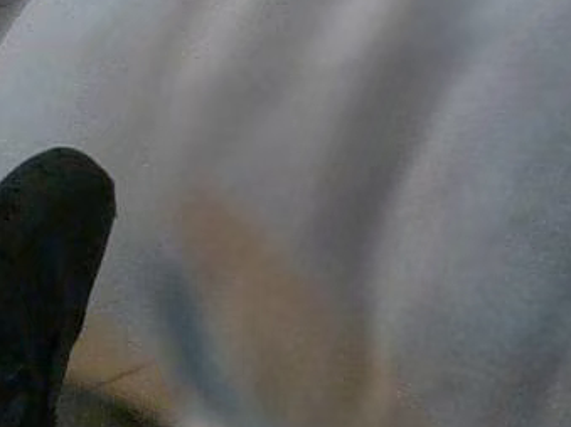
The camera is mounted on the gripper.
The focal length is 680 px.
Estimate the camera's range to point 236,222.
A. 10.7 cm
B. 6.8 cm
A. 10.7 cm
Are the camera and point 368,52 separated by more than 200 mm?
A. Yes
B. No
B. No
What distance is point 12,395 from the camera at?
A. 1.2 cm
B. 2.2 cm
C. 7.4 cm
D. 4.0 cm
C. 7.4 cm
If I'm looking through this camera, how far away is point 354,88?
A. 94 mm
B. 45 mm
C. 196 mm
A. 94 mm
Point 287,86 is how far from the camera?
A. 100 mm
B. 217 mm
A. 100 mm
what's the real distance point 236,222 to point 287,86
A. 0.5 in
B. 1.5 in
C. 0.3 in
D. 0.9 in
D. 0.9 in
